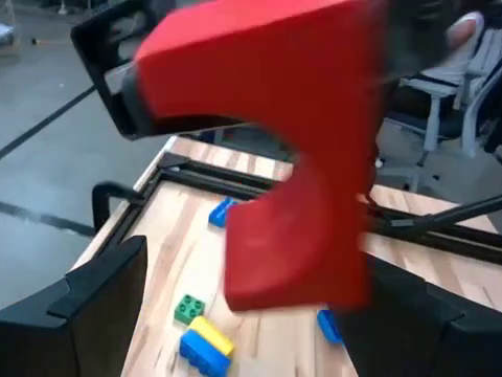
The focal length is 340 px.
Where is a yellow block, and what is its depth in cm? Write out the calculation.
Pixel: (201, 325)
Opposite edges: (192, 319), (232, 350)
Span in pixels = √((232 - 192)² + (350 - 319)²) = 51 px
Actual span ≈ 6.2 cm
Depth = focal length · actual span / span in pixels = 340 · 6.2 / 51 = 41.3 cm
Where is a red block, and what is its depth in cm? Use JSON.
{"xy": [264, 62], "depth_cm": 4.9}
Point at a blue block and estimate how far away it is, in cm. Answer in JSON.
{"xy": [217, 216], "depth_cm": 62.6}
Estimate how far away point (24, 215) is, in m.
1.769
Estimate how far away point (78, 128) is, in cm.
254.8
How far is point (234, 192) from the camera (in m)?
0.699
